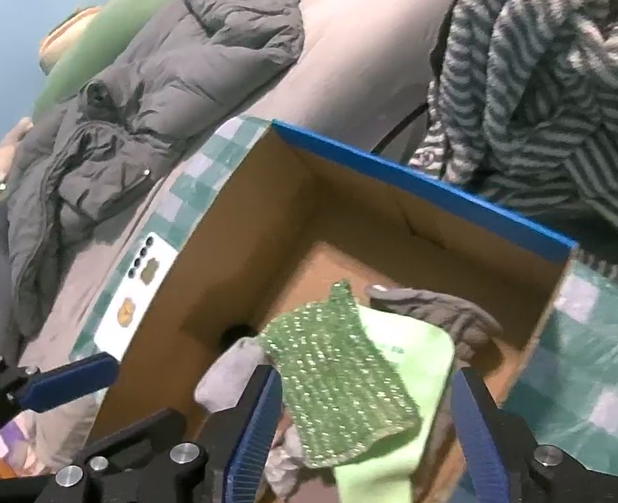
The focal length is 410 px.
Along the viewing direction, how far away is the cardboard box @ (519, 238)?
I'd estimate 0.192 meters.
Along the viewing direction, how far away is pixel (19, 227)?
I'd estimate 0.926 meters.
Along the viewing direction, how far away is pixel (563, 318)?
I'd estimate 0.248 meters.
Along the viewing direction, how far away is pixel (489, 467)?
I'd estimate 0.079 meters.
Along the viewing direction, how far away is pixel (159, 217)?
I'd estimate 0.474 meters.
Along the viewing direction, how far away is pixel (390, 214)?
I'd estimate 0.306 meters.
